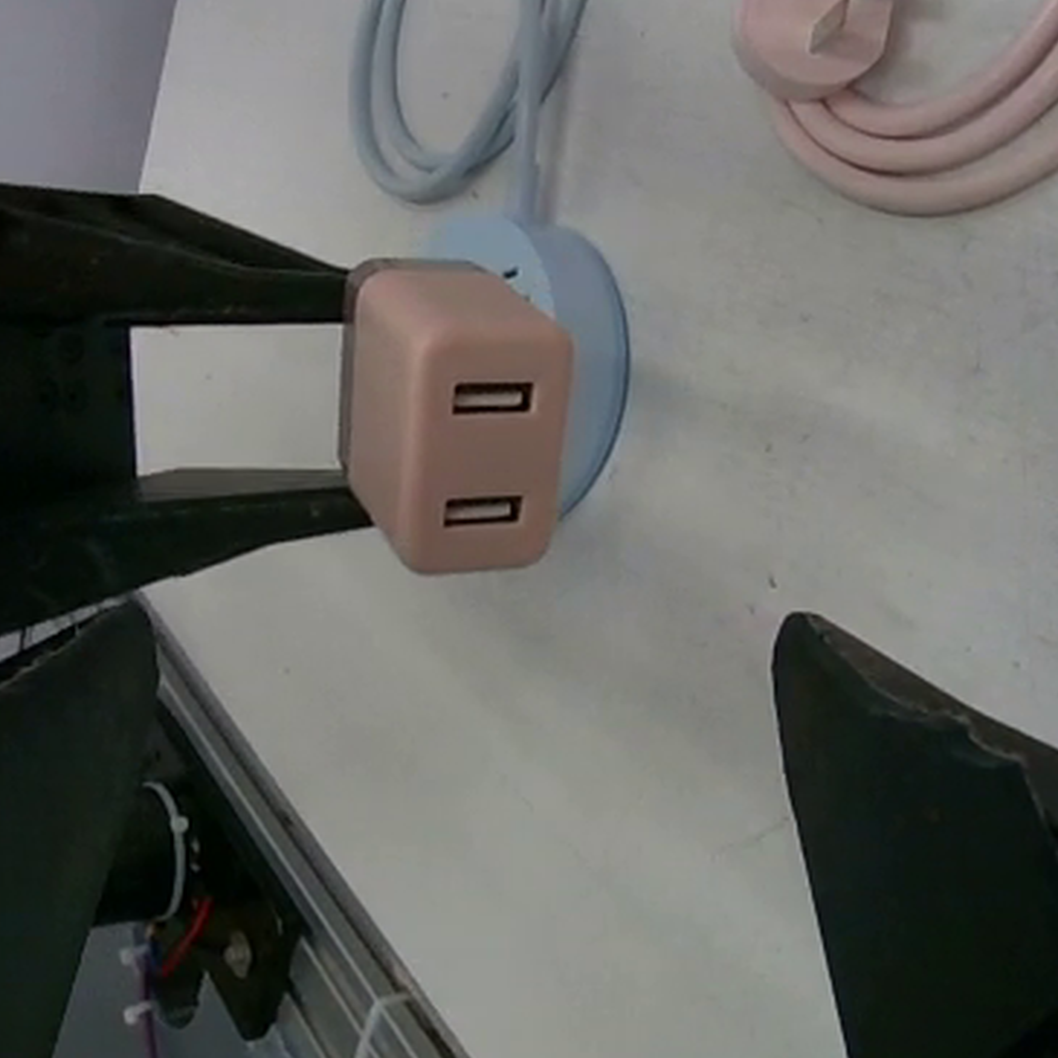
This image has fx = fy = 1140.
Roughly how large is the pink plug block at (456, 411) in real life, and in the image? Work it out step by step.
Actual span ≈ 5.0 cm
Opposite edges: (449, 573), (463, 266)
Span in pixels = √((463 − 449)² + (573 − 266)²) = 307 px
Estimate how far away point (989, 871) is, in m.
0.08
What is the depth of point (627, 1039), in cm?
32.6
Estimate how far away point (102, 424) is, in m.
0.23
